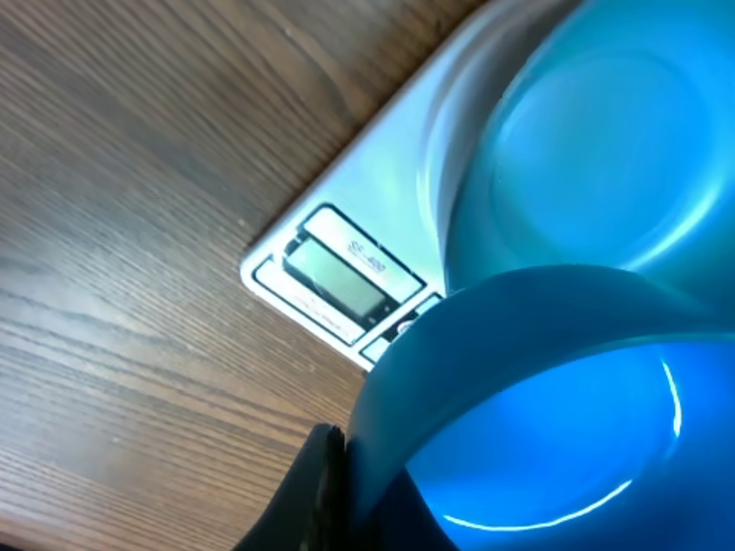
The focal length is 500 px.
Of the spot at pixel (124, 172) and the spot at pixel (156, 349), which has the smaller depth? spot at pixel (124, 172)
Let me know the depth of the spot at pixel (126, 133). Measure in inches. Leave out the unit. 8.4
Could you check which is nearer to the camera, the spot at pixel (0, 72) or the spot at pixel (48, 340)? spot at pixel (0, 72)
